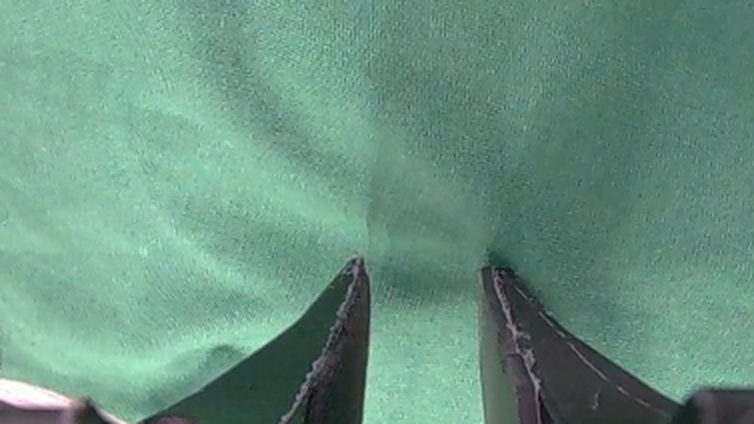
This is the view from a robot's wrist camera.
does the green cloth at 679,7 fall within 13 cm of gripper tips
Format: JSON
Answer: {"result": true}
